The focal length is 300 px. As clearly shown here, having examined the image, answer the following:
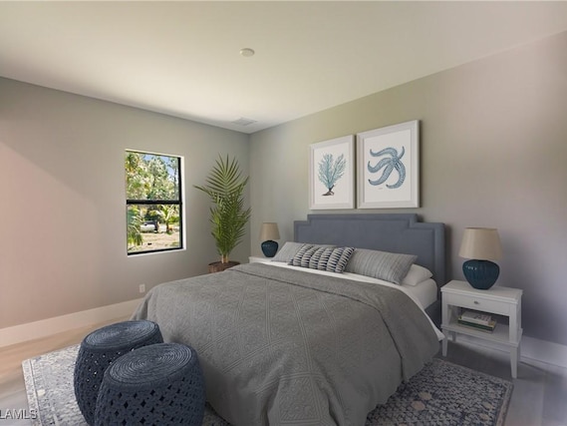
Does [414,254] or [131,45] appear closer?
[131,45]

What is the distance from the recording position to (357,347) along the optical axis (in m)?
1.69

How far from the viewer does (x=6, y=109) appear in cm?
300

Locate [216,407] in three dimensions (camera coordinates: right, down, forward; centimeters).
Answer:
(-39, 115, 177)

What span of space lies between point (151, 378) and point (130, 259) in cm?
275

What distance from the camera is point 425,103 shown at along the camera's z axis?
306 centimetres

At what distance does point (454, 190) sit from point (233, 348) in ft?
8.18

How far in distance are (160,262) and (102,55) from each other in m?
2.58

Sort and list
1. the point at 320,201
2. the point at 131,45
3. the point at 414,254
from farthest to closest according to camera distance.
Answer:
the point at 320,201 > the point at 414,254 > the point at 131,45

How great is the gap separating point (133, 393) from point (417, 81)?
3493 millimetres

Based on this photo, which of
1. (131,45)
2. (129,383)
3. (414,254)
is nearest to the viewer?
(129,383)

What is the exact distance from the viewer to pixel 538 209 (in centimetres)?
244

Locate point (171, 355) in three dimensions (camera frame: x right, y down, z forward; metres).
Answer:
(-0.62, 0.79, 1.66)

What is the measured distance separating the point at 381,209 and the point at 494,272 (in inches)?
50.9

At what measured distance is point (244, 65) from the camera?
109 inches

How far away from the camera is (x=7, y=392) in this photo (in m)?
2.18

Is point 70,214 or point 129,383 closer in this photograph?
point 129,383

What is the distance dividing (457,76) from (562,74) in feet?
2.51

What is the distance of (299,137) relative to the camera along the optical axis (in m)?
4.32

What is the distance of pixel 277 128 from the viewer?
4.66m

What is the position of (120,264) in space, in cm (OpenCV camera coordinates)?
(-204, 65, 377)

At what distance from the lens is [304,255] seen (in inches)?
129
